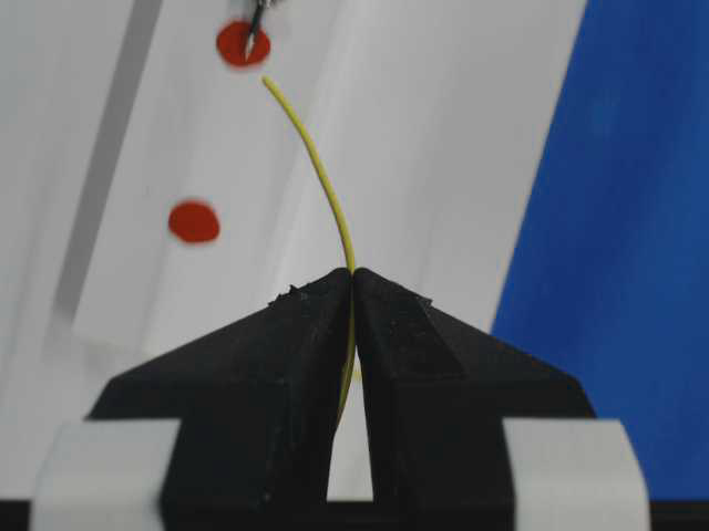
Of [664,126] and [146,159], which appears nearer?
[146,159]

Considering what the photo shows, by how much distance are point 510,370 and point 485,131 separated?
7.81 inches

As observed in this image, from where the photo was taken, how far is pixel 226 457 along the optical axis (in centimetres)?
6.6

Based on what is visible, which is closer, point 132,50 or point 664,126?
point 132,50

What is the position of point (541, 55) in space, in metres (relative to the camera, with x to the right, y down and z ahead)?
(0.076, -0.079, 0.269)

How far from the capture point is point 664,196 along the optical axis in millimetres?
279

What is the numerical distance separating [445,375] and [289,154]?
16.0 cm

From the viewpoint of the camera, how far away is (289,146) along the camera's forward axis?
23.1cm

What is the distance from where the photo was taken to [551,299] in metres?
0.278

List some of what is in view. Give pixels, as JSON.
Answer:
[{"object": "solder", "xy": [329, 188]}]

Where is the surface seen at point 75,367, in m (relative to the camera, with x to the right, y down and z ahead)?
(-0.093, 0.037, 0.247)

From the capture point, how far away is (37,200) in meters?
0.240

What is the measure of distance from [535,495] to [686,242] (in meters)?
0.250

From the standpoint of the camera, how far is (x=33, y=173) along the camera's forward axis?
0.786 feet

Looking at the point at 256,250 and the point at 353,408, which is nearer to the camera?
the point at 256,250

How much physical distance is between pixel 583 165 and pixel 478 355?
0.207 meters

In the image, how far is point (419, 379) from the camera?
0.080 meters

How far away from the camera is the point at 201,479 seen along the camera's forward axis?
0.064 meters
